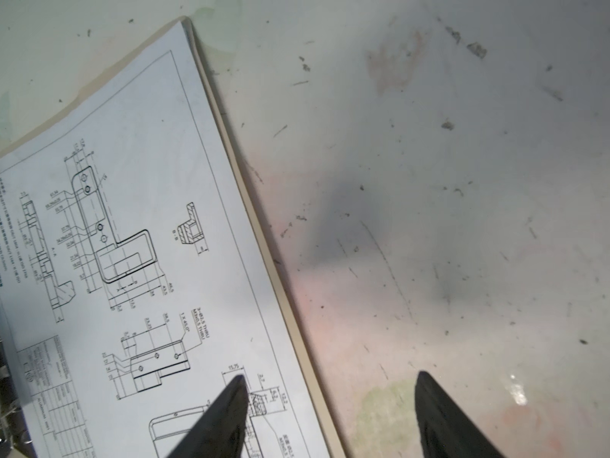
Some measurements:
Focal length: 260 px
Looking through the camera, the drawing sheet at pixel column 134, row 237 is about seventeen centimetres away.
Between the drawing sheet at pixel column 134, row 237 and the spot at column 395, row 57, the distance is eighteen centimetres.
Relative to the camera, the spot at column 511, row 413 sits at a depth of eleven centimetres.
